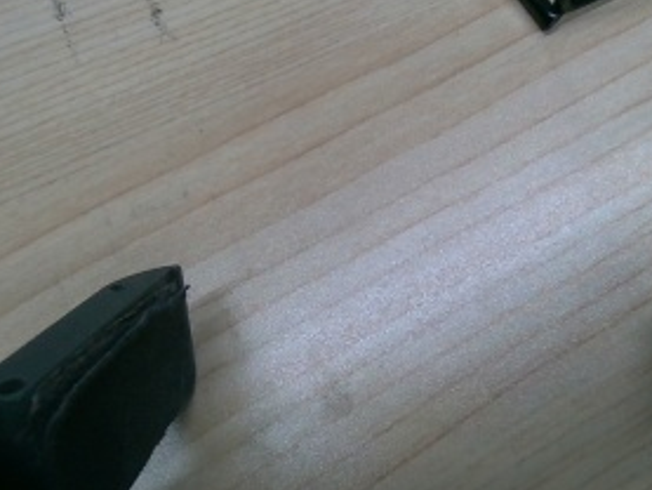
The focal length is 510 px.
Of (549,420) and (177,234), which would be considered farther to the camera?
(177,234)

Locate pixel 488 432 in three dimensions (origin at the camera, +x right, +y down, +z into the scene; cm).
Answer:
(3.0, 3.5, 9.1)

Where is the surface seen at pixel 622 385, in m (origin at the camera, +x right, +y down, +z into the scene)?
(0.056, 0.026, 0.090)

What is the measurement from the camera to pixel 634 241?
0.323ft

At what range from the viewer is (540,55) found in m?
0.115

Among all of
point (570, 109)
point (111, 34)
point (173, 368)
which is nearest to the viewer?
point (173, 368)

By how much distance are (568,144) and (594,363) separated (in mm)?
47

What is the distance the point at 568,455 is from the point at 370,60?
9.4 cm

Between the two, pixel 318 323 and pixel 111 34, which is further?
pixel 111 34

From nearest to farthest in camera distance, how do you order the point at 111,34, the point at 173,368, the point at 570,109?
the point at 173,368, the point at 570,109, the point at 111,34

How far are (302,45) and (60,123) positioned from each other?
0.058m

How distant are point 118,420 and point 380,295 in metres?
0.051

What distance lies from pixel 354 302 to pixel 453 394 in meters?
0.026

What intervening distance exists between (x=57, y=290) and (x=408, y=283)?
2.82 inches

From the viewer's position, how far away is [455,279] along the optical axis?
101 mm

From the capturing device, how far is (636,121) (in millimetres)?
107

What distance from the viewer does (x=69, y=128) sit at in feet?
0.405

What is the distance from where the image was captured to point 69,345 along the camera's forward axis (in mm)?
66

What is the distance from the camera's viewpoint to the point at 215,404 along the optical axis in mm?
99

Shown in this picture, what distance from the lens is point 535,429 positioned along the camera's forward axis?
9.0 centimetres

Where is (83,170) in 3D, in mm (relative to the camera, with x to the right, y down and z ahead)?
(-53, -16, 120)

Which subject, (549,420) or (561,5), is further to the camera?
(561,5)

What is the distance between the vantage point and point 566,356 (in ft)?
0.305
